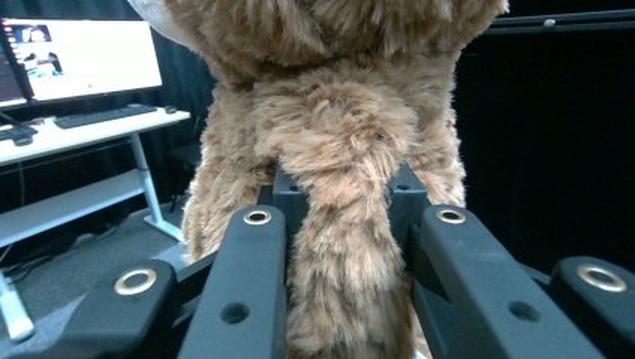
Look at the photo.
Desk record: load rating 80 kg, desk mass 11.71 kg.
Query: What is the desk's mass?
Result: 11.71 kg
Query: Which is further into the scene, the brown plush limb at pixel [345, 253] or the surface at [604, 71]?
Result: surface at [604, 71]
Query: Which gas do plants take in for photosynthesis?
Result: Carbon dioxide
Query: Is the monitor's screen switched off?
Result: No, it's lit.
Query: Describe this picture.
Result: A robot gripper's dark jaws are around part of a fluffy brown plush toy, with a white desk holding a lit monitor and keyboard in the background.
